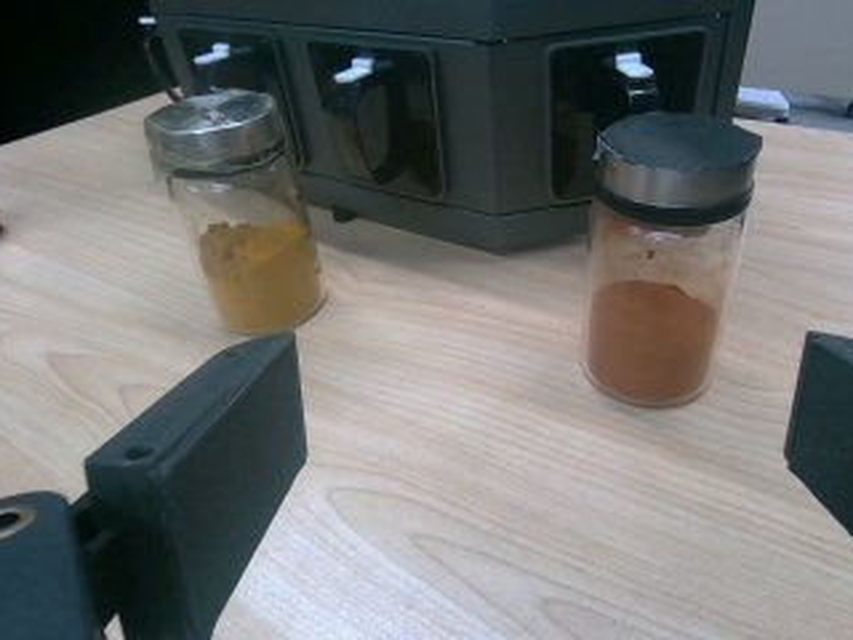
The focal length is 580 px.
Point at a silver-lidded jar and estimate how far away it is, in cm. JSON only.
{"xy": [673, 193], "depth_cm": 20.7}
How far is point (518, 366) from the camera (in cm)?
29.4
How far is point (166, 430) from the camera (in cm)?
6.4
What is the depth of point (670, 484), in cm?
23.3
